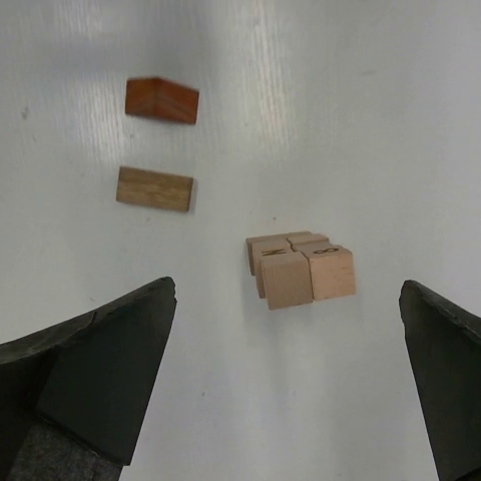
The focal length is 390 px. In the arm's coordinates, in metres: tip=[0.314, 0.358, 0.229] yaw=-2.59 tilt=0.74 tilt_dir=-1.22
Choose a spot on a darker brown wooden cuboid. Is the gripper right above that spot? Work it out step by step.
Darker brown wooden cuboid: at (155, 97)
Going straight down, the gripper lands at: (254, 223)
Gap right in the image ≈ -0.077 m
Gap up in the image ≈ 0.105 m
Image right, in the arm's axes = (cos(yaw), sin(yaw)) = (cos(-2.59), sin(-2.59)) = (-0.852, -0.524)
Image up, in the arm's axes = (-sin(yaw), cos(yaw)) = (0.524, -0.852)
Move = gap right × image right + gap up × image up = -0.077 × (-0.852, -0.524) + 0.105 × (0.524, -0.852) = (0.121, -0.049) m
Target = tip + move = (0.314, 0.358) + (0.121, -0.049) = (0.435, 0.309) m
Distance to move = √(0.121² + (-0.049)²) = 0.131 m
Lined up (within 0.02 m)? 0.131 ≥ 0.02, so no
